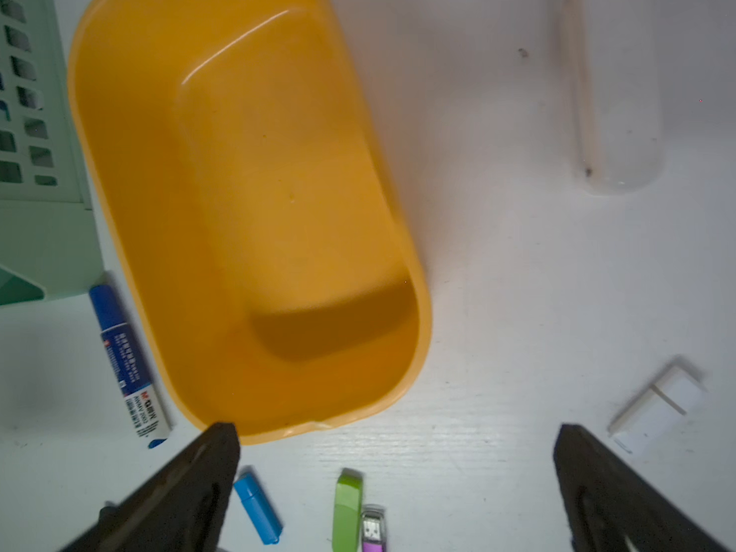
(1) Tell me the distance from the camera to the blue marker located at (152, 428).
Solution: Close to 26.6 centimeters.
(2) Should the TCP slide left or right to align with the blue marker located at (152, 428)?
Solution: Going by the photo, left.
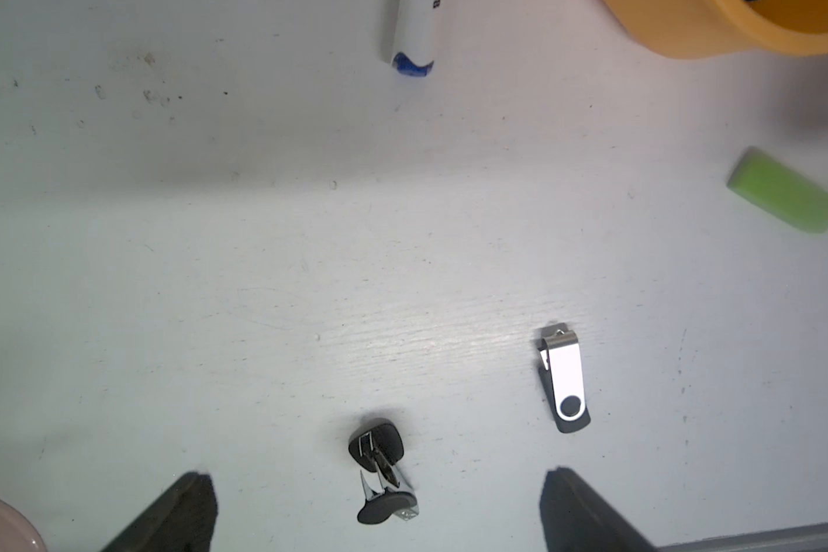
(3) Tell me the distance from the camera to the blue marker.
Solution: Close to 16.9 centimeters.
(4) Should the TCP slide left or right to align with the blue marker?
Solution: Going by the photo, right.
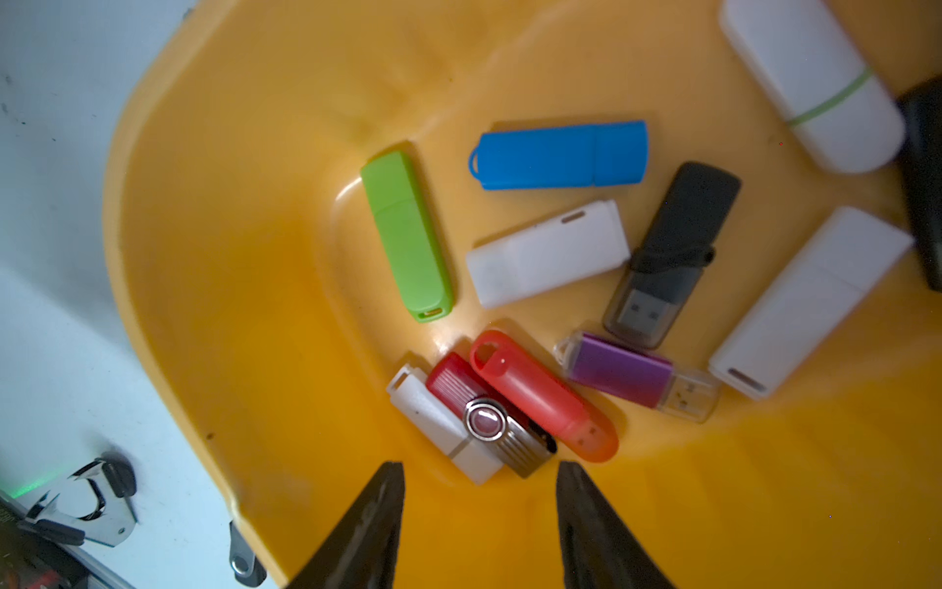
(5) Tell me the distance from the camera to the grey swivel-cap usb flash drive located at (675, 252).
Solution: Close to 10.6 centimeters.
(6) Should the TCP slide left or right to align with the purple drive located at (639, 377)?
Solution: Going by the photo, right.
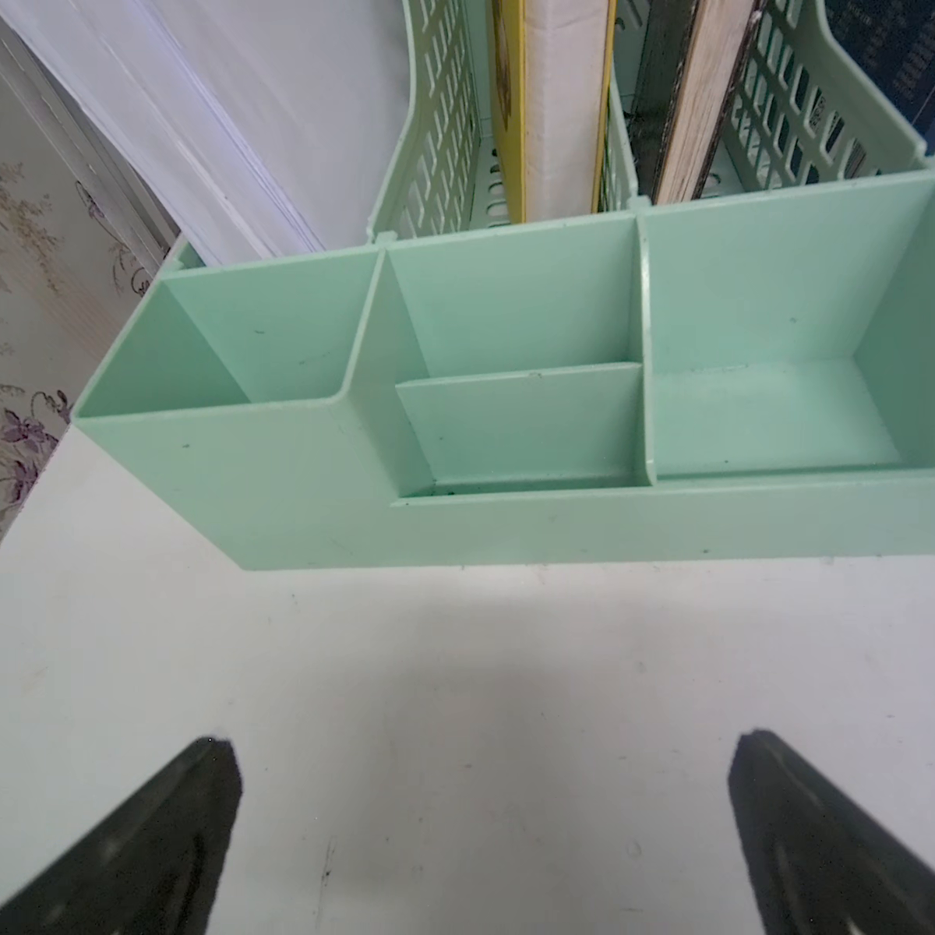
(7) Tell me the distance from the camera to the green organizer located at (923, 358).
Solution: Close to 14.8 centimeters.
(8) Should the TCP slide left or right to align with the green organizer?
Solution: Going by the photo, right.
